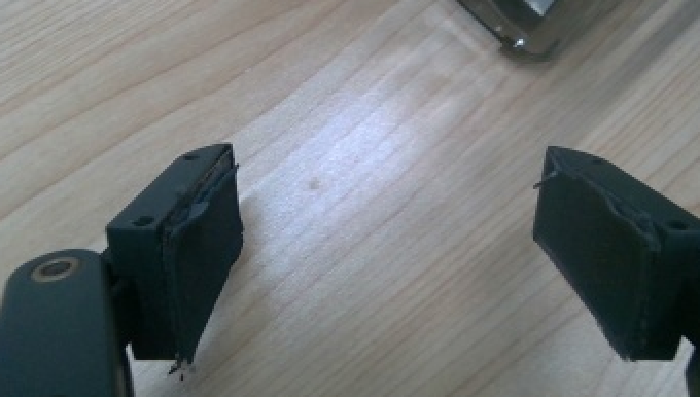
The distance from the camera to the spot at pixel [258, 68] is 0.126 meters.
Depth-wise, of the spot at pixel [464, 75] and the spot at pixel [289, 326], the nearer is the spot at pixel [289, 326].
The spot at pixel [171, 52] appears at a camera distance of 0.126 meters.
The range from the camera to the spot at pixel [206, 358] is 0.104 meters.
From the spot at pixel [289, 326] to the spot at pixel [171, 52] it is 0.083 meters.
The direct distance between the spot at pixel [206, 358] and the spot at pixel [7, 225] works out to 0.059 meters.
